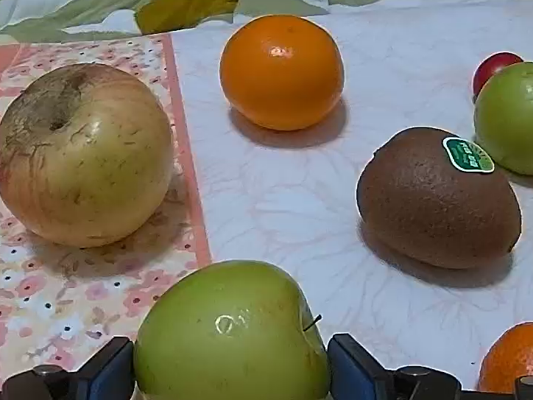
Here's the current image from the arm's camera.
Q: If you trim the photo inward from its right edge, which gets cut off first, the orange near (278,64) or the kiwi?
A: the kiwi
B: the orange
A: A
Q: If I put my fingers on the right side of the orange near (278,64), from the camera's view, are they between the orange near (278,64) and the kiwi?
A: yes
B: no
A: A
